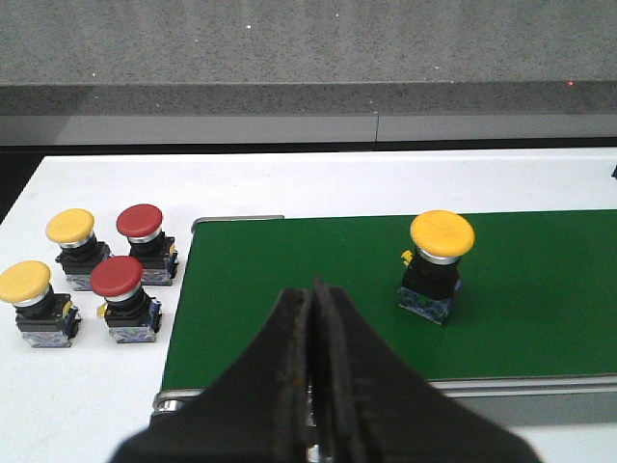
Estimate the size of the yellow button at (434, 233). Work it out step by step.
Real span: about 3.9 cm
Opposite edges: (411, 233), (473, 233)
Apparent span = 473 - 411 = 62 px
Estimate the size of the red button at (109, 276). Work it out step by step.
Real span: about 3.7 cm
Opposite edges: (91, 276), (141, 276)
Apparent span = 141 - 91 = 50 px
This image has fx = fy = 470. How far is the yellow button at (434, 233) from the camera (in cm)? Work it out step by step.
Depth = focal length * real span / apparent span = 470 * 3.9 / 62 = 29.6 cm
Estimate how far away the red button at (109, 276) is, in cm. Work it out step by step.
Depth = focal length * real span / apparent span = 470 * 3.7 / 50 = 34.8 cm
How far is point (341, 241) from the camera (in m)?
0.384
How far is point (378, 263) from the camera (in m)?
0.365
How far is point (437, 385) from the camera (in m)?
0.293
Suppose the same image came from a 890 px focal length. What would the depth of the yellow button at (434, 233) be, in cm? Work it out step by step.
Depth = focal length * real span / apparent span = 890 * 3.9 / 62 = 56.0 cm
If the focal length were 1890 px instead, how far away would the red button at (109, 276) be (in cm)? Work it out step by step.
Depth = focal length * real span / apparent span = 1890 * 3.7 / 50 = 139.9 cm
